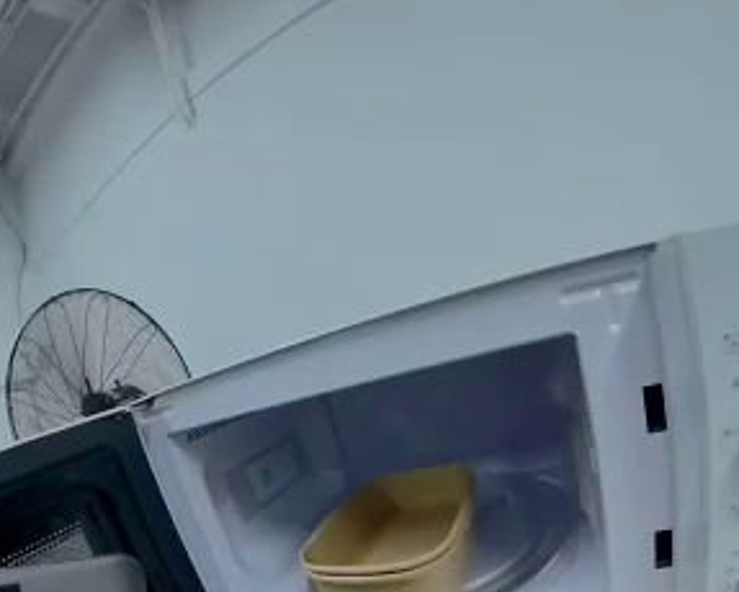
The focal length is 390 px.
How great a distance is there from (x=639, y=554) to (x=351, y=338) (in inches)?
8.18

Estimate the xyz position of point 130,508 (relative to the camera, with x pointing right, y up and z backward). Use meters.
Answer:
(-0.179, -0.144, -0.229)

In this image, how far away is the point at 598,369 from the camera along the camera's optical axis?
0.174m

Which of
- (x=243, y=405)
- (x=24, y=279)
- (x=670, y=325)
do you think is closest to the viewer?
(x=670, y=325)

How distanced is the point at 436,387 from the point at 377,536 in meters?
0.228

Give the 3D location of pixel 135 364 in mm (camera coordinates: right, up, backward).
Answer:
(-736, -178, -1113)

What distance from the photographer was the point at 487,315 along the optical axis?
191 millimetres

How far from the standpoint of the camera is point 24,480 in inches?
7.13

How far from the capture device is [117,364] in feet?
3.686

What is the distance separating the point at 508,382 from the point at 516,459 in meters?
0.096

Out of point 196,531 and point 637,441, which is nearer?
point 637,441

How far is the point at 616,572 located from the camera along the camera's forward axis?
161mm

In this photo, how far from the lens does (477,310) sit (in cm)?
19.3

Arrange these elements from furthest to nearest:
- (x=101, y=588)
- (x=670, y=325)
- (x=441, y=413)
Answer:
(x=441, y=413) → (x=670, y=325) → (x=101, y=588)

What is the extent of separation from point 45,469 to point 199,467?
119mm

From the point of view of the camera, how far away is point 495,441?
1.441 ft

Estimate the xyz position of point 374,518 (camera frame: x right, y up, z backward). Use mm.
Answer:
(4, -183, -287)

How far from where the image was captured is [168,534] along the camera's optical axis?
0.793ft

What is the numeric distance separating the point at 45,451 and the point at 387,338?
9.24 inches

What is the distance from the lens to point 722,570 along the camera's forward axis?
0.115 m

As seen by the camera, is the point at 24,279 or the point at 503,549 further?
the point at 24,279

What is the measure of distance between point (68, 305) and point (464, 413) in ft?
4.446

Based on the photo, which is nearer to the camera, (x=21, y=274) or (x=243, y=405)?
(x=243, y=405)
